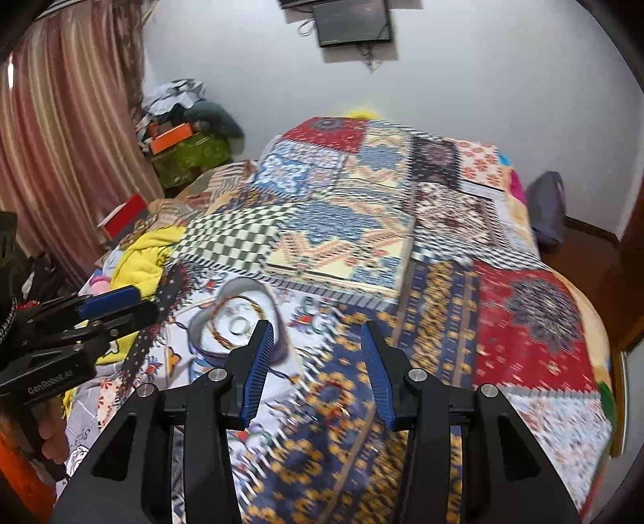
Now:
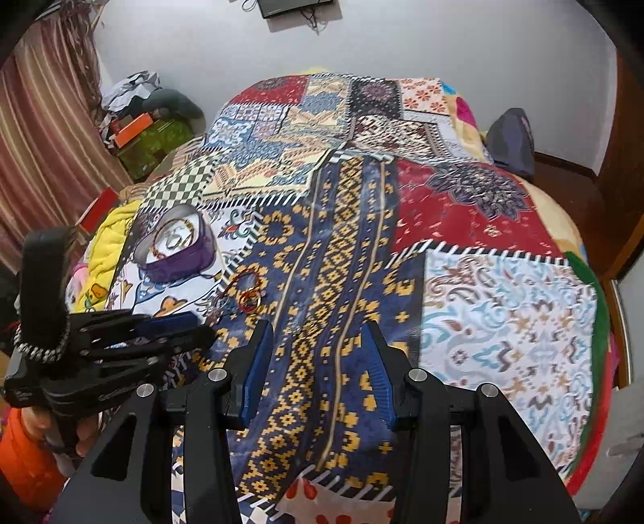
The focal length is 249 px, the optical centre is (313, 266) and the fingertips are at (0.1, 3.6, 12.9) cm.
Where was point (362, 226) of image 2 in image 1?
[444, 344]
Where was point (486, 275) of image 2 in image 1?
[546, 420]
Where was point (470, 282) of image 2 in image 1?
[536, 427]
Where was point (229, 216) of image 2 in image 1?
[301, 301]
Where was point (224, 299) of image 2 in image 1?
[304, 409]
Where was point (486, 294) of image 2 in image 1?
[544, 439]
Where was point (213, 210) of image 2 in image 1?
[279, 287]
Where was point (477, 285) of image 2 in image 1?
[540, 430]
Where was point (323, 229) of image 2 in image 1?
[407, 342]
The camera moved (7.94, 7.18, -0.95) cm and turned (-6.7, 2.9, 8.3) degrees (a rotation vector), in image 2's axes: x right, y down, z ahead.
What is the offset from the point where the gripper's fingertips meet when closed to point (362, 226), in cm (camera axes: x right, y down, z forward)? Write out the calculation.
In image 1: (444, 344)
Lens distortion: too large to triangulate
Estimated depth: about 23.5 cm
Right of the camera = (x - centre x) * depth / focal length = (362 - 313) * 23.5 / 249 = 4.6 cm
Down from the camera = (y - centre y) * depth / focal length = (226 - 266) * 23.5 / 249 = -3.8 cm
From the fingertips = (right, down, depth) - fingertips = (4.6, -3.8, 23.5) - (0.1, 3.6, 12.9) = (4.5, -7.4, 10.6) cm
If I closed now, would that point be between the fingertips? no
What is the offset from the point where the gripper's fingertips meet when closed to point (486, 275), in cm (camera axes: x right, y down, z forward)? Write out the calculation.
In image 1: (546, 420)
Lens distortion: too large to triangulate
Estimated depth: about 12.3 cm
Right of the camera: about 10.4 cm
Down from the camera: about 0.6 cm
From the fingertips = (right, down, depth) - fingertips = (10.4, 0.6, 12.3) - (0.1, 3.6, 12.9) = (10.3, -3.0, -0.6) cm
If I closed now, would that point be between the fingertips? no
